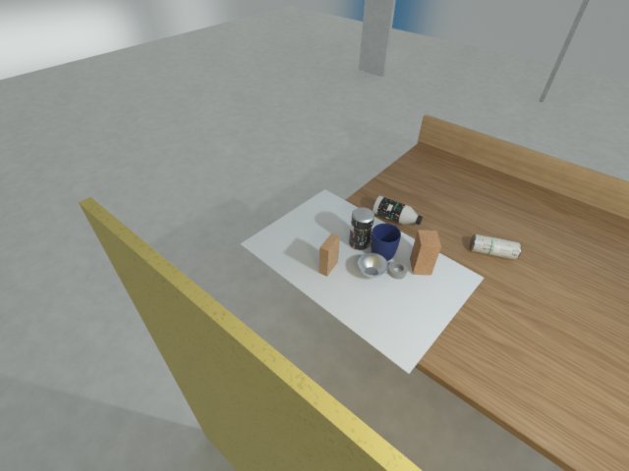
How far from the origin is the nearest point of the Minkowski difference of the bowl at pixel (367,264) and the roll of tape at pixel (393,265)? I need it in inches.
Around 0.5 inches
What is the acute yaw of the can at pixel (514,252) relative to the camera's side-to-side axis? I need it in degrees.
Around 17°
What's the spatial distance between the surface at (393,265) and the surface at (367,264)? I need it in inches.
Around 3.0 inches
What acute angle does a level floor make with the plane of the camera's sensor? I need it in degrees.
Around 46°
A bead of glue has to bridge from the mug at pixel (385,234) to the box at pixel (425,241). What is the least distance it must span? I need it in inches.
Around 1.6 inches
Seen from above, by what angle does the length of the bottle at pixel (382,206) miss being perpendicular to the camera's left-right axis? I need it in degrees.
Around 59°
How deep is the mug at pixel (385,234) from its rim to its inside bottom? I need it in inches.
Around 3.1 inches
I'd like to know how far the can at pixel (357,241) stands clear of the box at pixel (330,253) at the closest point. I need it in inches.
Around 2.8 inches
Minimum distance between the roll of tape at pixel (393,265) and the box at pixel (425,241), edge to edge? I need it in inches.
Around 0.7 inches
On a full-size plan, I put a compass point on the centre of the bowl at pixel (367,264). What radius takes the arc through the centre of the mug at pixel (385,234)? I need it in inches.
Around 3.5 inches
